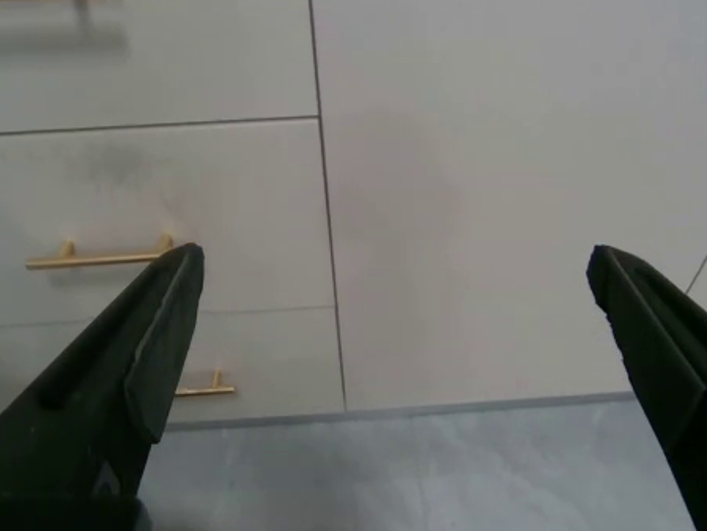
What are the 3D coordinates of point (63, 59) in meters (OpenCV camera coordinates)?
(-0.205, -0.146, 0.366)

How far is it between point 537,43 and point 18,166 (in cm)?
41.7

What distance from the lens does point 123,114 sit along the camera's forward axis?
0.395 metres

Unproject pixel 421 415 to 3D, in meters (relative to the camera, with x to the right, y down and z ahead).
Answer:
(0.101, 0.229, 0.785)

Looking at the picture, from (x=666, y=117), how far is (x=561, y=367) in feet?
1.127

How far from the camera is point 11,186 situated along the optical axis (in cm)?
43.7

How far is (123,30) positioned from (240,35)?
79 millimetres

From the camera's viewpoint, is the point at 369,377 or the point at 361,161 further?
the point at 369,377

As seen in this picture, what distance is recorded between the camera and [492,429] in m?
0.763

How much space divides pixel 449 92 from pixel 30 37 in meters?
0.297

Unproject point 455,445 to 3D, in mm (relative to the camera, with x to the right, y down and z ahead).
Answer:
(148, 264, 752)

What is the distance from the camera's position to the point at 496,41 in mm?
365

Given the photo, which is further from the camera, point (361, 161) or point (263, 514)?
point (263, 514)

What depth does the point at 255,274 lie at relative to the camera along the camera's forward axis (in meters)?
0.513

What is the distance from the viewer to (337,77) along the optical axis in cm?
38.0

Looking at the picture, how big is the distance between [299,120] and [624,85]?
0.250 metres

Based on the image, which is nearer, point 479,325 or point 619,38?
point 619,38

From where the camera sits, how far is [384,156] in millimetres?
427

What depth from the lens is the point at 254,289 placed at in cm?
52.5

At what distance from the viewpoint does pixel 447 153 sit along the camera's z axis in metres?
0.426

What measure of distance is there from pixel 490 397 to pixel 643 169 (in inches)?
14.37
